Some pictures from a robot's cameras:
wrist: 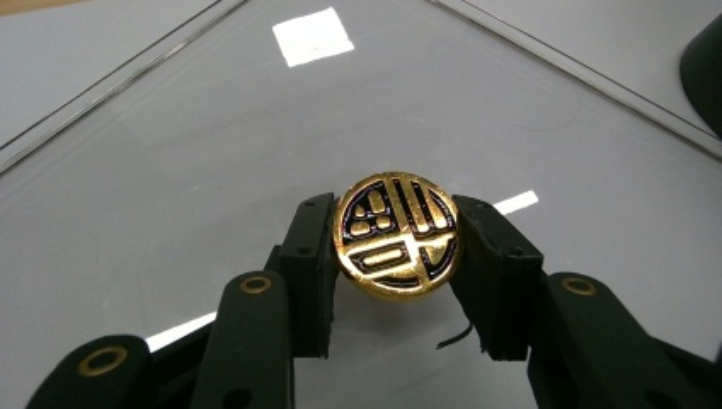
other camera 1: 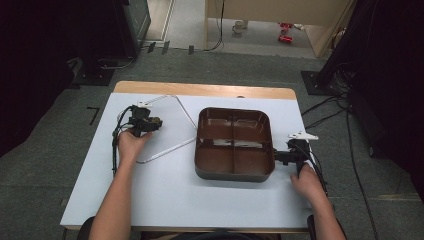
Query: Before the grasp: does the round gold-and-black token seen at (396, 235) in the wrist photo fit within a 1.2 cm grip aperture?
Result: No.
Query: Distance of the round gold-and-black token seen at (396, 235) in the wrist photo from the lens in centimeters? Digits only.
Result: 8
